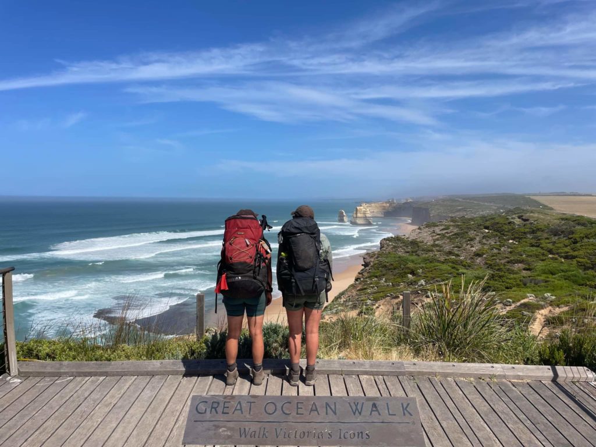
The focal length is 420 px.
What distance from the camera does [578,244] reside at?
65.1 ft

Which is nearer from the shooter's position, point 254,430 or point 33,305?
point 254,430

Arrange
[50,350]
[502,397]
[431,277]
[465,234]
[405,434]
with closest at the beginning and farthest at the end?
[405,434]
[502,397]
[50,350]
[431,277]
[465,234]

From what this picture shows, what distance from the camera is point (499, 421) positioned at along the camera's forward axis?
9.55 feet

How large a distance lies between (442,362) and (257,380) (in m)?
1.66

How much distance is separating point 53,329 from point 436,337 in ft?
47.9

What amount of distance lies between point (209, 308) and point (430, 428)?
53.4ft

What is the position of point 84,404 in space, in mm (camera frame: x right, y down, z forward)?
(-1563, 1324, 3070)

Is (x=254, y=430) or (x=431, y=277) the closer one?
(x=254, y=430)

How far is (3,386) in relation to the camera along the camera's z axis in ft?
11.0

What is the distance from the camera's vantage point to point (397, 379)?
138 inches

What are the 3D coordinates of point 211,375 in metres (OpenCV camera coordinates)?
(-0.73, 1.28, 3.52)

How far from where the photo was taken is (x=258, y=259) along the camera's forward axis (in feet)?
10.2

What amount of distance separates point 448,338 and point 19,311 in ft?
65.3

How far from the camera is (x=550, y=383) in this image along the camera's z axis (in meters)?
3.48

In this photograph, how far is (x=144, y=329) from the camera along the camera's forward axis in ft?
17.6

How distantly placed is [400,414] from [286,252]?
1402 millimetres

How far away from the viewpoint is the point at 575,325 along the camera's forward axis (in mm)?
4762

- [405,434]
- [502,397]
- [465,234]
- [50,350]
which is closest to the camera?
[405,434]

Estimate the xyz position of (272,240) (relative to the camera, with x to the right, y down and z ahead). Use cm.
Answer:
(-270, 177, 4472)

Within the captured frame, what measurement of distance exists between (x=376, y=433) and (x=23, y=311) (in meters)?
20.0

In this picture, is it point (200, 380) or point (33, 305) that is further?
point (33, 305)

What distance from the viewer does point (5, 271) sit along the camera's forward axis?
343 centimetres
